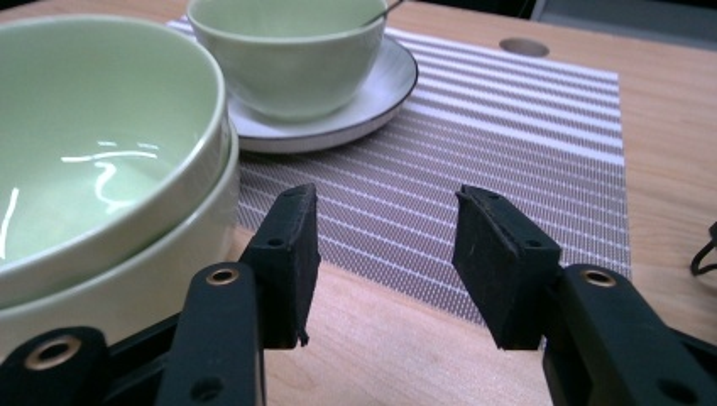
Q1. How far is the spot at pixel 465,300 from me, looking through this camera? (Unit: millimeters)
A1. About 166 millimeters

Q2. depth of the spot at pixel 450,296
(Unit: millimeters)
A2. About 167 millimeters

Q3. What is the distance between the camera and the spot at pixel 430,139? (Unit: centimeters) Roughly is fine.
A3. About 25 centimeters

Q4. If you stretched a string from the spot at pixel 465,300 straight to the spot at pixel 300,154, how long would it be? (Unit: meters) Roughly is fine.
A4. About 0.14 meters

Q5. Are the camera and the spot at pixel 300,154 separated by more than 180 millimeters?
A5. Yes

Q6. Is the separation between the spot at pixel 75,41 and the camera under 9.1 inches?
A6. Yes

